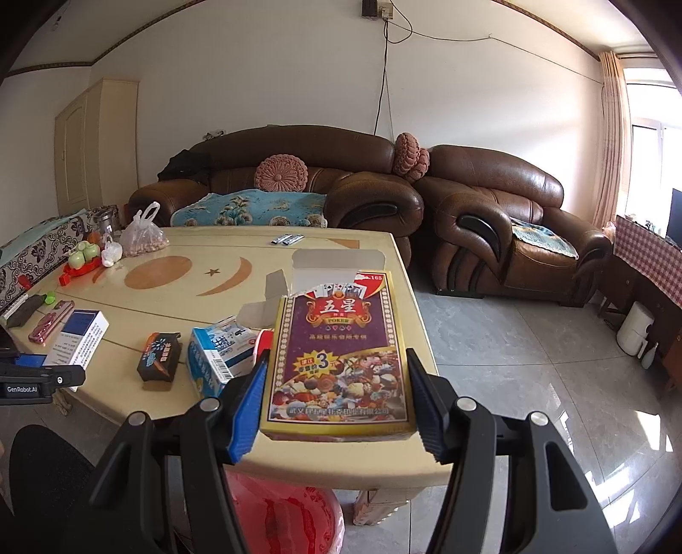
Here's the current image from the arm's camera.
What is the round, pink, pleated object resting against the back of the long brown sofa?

It is a round decorative cushion.

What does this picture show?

A two-jawed gripper holds a purple and yellow box over a cream table cluttered with small items, in a living room with brown leather sofas.

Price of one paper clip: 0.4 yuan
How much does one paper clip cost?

0.4 yuan

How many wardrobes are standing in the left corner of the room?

There is one wardrobe.

the spot at [477, 172] further than 80 cm from cam
Reply YES or NO.

YES

Which of these two is further from the camera: the small black box near [159, 363], the purple poker card box near [338, 350]?

small black box

